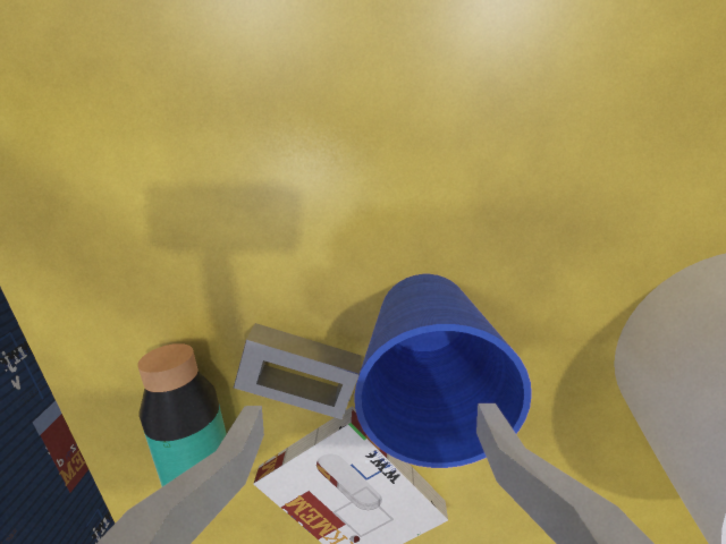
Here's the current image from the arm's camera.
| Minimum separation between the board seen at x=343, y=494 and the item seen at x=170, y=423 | 11mm |
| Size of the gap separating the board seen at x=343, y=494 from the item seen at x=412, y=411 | 52mm |
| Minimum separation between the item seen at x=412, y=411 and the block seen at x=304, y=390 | 19mm |
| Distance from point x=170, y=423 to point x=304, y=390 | 76mm |
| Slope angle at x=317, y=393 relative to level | 90° |
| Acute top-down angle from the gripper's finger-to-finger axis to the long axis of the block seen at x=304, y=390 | 19° |
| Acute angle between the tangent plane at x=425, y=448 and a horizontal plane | 82° |
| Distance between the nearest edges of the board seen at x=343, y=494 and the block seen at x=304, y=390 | 7mm |
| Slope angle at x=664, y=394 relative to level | 84° |
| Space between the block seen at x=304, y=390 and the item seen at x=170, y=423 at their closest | 14mm |
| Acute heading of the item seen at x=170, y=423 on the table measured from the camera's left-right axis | 86° |
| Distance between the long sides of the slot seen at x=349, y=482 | 20mm |
